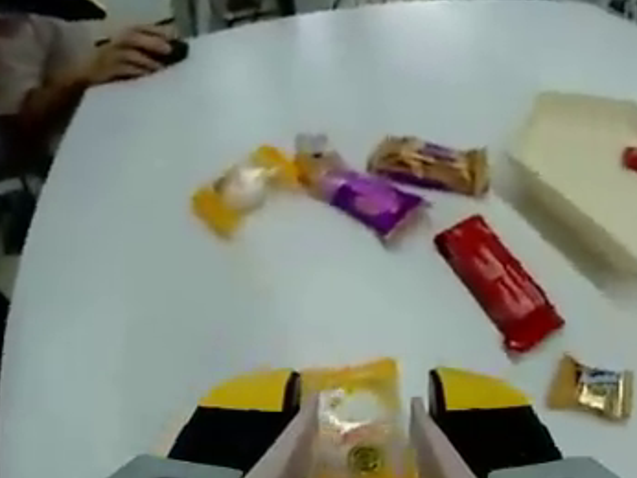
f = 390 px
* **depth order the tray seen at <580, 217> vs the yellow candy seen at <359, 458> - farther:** the tray
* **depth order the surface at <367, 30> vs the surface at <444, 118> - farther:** the surface at <367, 30>
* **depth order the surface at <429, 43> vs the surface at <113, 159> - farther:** the surface at <429, 43>
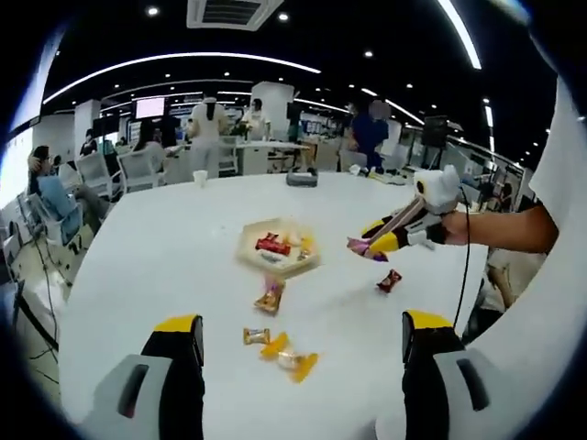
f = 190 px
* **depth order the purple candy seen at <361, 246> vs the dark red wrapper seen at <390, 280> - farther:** the dark red wrapper
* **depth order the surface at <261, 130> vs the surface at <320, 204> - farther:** the surface at <261, 130>
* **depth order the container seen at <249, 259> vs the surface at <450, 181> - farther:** the container seen at <249, 259>
